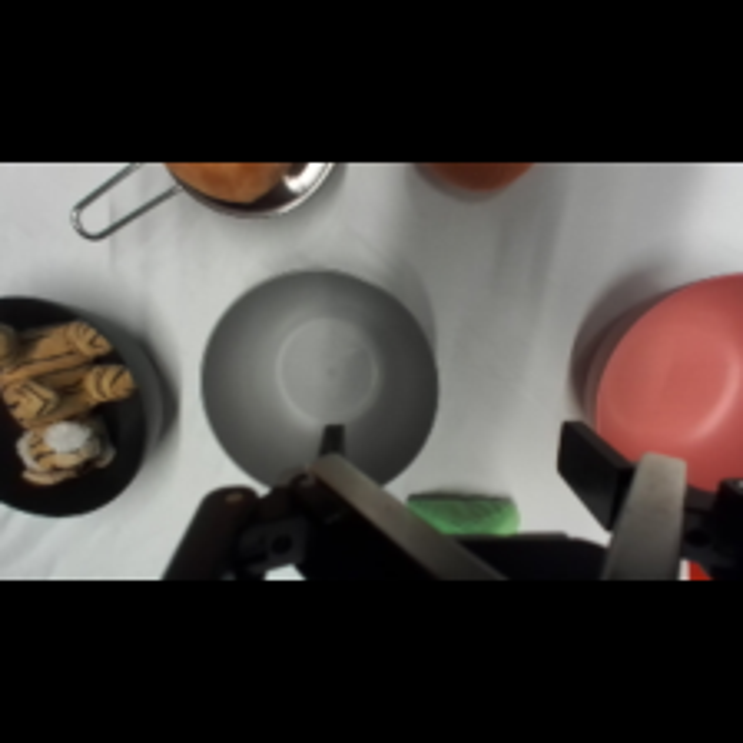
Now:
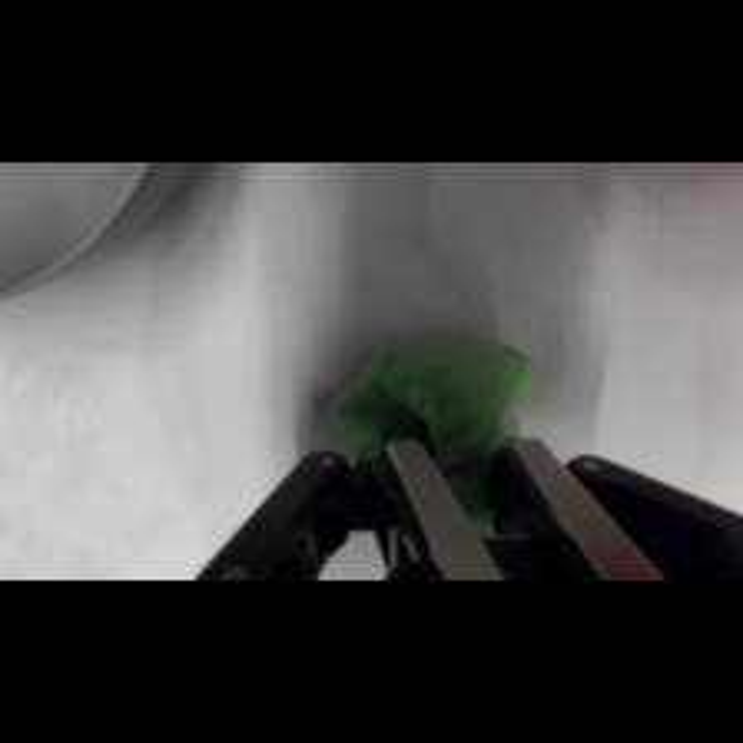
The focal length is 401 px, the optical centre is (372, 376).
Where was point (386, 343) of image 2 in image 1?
[458, 500]
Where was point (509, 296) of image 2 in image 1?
[517, 488]
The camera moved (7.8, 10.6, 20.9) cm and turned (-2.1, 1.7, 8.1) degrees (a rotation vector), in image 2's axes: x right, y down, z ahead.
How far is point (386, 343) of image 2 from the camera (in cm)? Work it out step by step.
Match in image 1: (458, 500)
Lens distortion: small
With the camera's turn undone = (458, 500) rotated by (2.1, -1.7, -8.1) degrees = (460, 471)
Shift in y = 471 - 343 = 128 px
Pixels from centre = 471 - 376 = 95 px
Depth = (focal length * move down - pixels from centre * move ahead) / shift = (401 * 10.6 - 95 * 20.9) / 128 = (4250.6 - 1985.5) / 128 = 2265.1 / 128 = 17.7 cm
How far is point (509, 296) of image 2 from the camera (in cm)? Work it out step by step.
Match in image 1: (517, 488)
Lens distortion: small
With the camera's turn undone = (517, 488) rotated by (2.1, -1.7, -8.1) degrees = (516, 451)
Shift in y = 451 - 296 = 155 px
Pixels from centre = 451 - 376 = 75 px
Depth = (focal length * move down - pixels from centre * move ahead) / shift = (401 * 10.6 - 75 * 20.9) / 155 = (4250.6 - 1567.5) / 155 = 2683.1 / 155 = 17.3 cm
